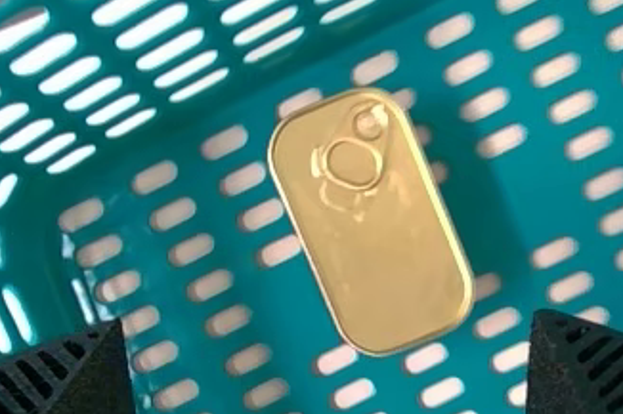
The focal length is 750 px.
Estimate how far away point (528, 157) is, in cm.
33.4
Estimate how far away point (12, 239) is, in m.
0.316
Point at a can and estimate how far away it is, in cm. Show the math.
Pixel: (371, 216)
Edge pixels: (321, 101), (423, 344)
Size in pixels = √((423 − 321)² + (344 − 101)²) = 264 px
Actual size ≈ 10.1 cm
Depth = focal length × actual size ÷ size in pixels = 750 × 10.1 ÷ 264 = 28.7 cm
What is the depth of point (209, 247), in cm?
33.6
